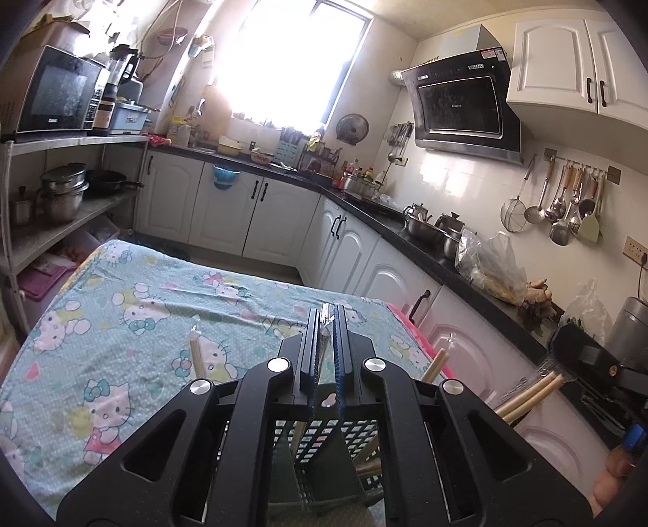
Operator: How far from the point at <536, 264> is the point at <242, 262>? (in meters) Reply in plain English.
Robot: 1.77m or so.
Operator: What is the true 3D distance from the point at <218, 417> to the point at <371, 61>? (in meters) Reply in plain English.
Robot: Close to 2.68m.
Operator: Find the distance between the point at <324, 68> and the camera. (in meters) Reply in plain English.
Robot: Roughly 1.84m.
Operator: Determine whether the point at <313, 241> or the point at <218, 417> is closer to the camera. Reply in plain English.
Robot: Going with the point at <218, 417>.
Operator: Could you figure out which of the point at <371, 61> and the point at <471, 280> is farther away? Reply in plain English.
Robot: Looks like the point at <371, 61>.
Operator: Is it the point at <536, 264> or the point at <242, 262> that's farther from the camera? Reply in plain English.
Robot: The farther one is the point at <242, 262>.
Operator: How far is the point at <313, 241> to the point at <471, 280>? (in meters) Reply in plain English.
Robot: Around 1.20m, point to point.
